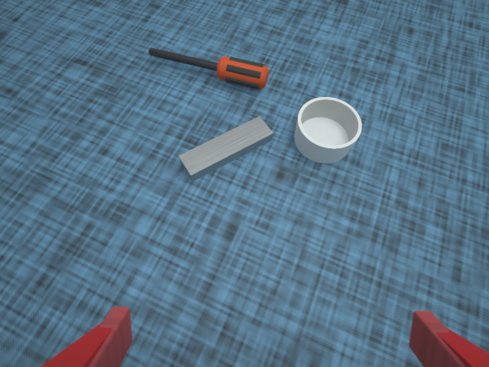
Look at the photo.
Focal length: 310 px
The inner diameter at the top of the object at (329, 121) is 1.9 inches.
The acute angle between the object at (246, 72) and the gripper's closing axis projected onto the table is 16°.
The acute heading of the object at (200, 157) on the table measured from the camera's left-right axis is 32°.
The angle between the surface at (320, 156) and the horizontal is 87°.
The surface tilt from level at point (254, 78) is 67°.
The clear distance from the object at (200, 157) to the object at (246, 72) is 1.3 inches.
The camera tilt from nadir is 27°.
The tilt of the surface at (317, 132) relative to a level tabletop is 0°.
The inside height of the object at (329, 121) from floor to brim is 0.9 inches.
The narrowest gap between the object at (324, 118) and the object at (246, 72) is 1.9 inches.
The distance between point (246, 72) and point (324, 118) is 3.3 inches.
